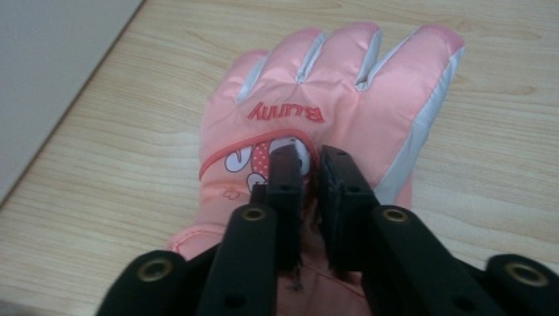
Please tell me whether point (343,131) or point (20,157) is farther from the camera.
point (20,157)
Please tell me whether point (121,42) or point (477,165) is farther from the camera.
point (121,42)
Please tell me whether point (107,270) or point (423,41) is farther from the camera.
point (107,270)
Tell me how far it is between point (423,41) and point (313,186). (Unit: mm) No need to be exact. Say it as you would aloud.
eighty millimetres
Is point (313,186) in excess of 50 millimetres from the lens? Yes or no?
yes
